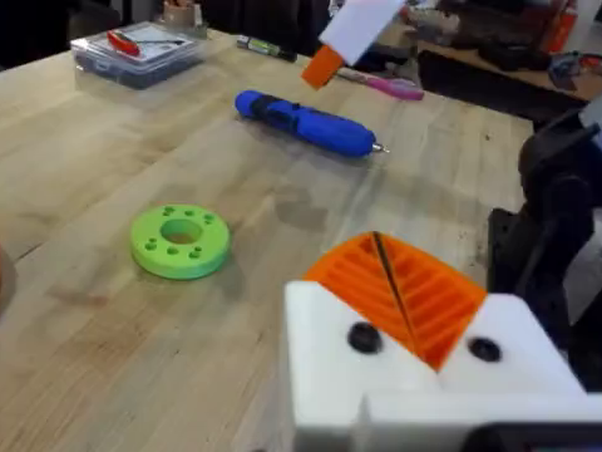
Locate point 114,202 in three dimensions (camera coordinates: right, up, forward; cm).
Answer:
(-18.9, 2.4, 44.9)

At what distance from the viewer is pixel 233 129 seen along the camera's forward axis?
62.7cm

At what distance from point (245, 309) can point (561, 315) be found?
26.3cm

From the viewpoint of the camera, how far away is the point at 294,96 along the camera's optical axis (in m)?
0.768

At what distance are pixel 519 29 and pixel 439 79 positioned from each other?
0.495 m

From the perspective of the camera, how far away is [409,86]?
0.862 m

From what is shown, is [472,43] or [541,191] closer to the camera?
[541,191]

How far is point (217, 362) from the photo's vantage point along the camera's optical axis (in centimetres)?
32.7

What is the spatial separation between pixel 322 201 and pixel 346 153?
111 mm

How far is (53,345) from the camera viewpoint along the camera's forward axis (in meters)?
0.308

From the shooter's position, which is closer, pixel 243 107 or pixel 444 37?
pixel 243 107

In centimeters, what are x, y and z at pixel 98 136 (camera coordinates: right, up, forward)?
(-24.9, 11.0, 54.5)

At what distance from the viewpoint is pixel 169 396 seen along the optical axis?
298 millimetres

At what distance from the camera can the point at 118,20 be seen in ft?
9.879

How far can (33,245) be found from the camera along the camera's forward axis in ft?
1.242

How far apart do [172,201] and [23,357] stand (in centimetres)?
21.6

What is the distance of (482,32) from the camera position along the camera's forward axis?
1952mm

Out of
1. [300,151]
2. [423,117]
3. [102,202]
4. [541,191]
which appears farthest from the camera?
[423,117]

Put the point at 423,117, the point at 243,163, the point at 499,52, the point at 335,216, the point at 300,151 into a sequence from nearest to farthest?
the point at 335,216 < the point at 243,163 < the point at 300,151 < the point at 423,117 < the point at 499,52

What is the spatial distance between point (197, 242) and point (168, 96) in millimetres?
366

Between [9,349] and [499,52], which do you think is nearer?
[9,349]

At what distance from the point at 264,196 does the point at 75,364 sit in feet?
0.891

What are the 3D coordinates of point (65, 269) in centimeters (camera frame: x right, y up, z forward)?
(-19.6, -3.6, 36.6)
